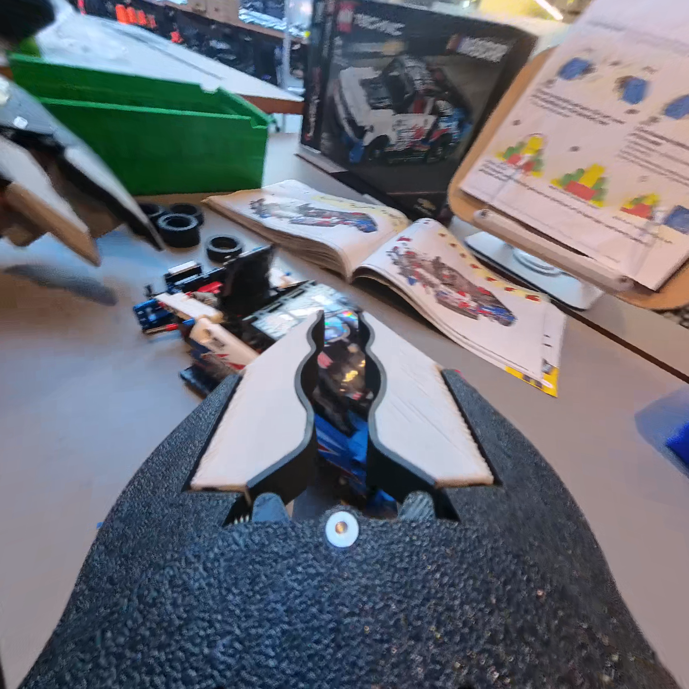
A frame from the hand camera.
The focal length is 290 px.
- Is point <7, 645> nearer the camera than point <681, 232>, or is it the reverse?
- point <7, 645>
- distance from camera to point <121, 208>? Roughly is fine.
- around 27 cm
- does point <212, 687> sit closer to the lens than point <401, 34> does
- yes
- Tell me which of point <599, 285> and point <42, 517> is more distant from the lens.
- point <599, 285>
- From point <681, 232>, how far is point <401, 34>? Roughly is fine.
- around 51 cm
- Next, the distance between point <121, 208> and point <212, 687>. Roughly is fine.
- around 34 cm
